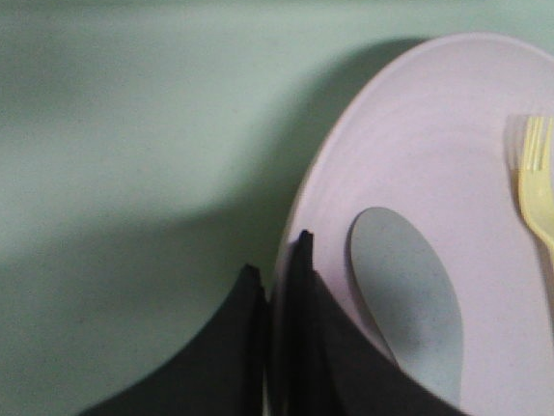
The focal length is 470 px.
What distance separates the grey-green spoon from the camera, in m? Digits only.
0.179

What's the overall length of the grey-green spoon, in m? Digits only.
0.084

